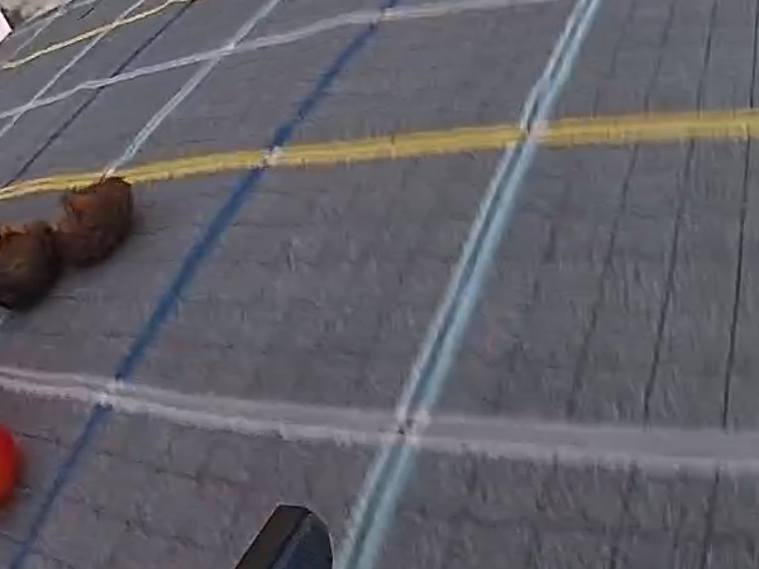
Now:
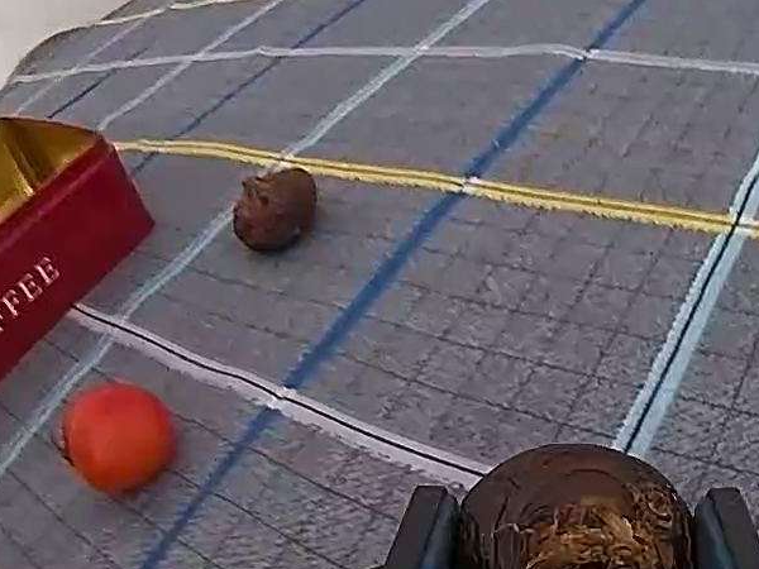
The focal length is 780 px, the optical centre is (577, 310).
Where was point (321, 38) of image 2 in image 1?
[137, 61]
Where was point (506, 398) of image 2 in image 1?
[314, 342]
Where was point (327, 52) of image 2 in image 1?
[142, 72]
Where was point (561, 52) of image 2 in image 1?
[356, 20]
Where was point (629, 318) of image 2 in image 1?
[426, 242]
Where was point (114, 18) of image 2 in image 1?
out of view
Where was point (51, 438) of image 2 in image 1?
out of view
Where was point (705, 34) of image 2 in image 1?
out of view
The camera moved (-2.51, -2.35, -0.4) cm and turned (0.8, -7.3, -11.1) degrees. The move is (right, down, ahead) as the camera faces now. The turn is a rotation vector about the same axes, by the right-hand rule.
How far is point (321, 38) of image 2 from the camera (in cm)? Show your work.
Match in image 1: (137, 61)
Lens distortion: too large to triangulate
Depth by eye ≈ 44.3 cm
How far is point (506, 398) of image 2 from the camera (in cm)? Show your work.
Match in image 1: (314, 342)
Lens distortion: too large to triangulate
Depth by eye ≈ 20.6 cm
